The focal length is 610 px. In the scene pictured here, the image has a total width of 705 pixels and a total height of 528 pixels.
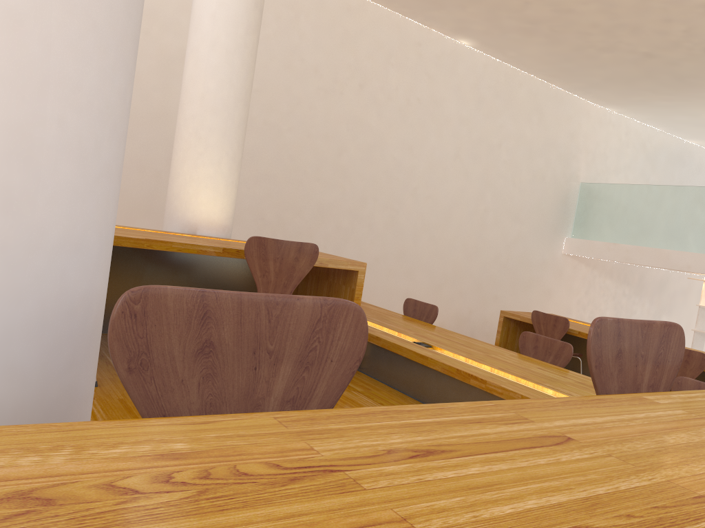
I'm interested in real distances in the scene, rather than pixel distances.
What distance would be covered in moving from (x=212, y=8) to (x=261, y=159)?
2181 millimetres

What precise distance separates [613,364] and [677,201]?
6756 mm

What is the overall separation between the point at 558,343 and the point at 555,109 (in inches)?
201

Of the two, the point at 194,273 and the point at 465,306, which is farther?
the point at 465,306

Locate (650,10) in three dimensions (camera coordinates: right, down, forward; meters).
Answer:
(2.64, -2.25, 5.41)

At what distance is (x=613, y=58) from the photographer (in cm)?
661

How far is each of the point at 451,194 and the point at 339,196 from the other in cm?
153

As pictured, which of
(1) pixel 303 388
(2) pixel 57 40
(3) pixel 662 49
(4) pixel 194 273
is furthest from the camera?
(3) pixel 662 49

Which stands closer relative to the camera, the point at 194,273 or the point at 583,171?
the point at 194,273

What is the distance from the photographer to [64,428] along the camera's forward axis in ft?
1.66

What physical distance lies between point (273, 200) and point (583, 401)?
5.13m

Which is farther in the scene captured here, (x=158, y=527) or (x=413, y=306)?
(x=413, y=306)

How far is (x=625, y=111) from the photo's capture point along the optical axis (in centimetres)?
838

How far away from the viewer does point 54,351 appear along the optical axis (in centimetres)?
86

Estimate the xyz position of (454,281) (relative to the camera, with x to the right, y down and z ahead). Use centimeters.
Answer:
(122, 21, 729)

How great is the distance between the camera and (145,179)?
516 centimetres

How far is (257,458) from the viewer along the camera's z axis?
0.51 m

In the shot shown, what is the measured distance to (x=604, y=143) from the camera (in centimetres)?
849

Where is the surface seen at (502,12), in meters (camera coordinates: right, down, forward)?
(1.45, -2.44, 5.92)

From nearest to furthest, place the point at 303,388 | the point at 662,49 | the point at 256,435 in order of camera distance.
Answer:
the point at 256,435, the point at 303,388, the point at 662,49

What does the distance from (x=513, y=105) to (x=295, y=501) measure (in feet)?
24.8

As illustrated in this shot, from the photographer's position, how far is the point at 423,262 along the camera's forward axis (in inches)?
275

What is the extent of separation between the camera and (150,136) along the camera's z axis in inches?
202
